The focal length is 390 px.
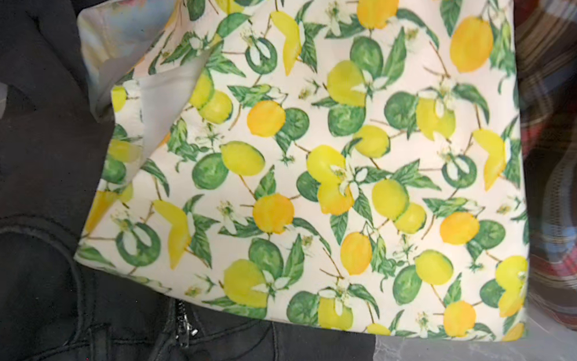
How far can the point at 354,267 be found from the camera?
0.206 meters

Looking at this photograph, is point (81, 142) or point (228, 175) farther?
point (81, 142)

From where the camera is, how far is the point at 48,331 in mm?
209

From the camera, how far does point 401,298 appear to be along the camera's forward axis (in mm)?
207

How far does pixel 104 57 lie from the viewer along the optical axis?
1.348 ft

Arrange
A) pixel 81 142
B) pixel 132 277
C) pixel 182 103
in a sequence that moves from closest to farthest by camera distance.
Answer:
1. pixel 132 277
2. pixel 182 103
3. pixel 81 142

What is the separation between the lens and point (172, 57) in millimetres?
215

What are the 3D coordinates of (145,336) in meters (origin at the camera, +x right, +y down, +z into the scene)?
(-0.087, 0.091, 0.241)

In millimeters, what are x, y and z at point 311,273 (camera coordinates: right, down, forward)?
(13, 47, 204)

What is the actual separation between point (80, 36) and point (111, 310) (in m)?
0.286

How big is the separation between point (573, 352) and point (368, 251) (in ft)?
0.935

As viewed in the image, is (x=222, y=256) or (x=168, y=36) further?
(x=168, y=36)

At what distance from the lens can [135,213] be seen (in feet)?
0.632

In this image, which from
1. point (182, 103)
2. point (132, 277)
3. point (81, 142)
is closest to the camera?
point (132, 277)

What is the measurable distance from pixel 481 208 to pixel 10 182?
0.248m

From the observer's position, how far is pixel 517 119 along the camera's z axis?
202 mm

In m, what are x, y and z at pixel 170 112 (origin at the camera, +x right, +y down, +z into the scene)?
(-0.059, -0.031, 0.212)

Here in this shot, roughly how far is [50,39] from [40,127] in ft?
0.694

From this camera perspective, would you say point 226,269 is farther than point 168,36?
No

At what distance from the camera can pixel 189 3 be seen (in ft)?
0.707

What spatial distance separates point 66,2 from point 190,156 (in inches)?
11.96

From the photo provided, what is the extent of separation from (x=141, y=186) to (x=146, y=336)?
100mm

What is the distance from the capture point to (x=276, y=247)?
203mm
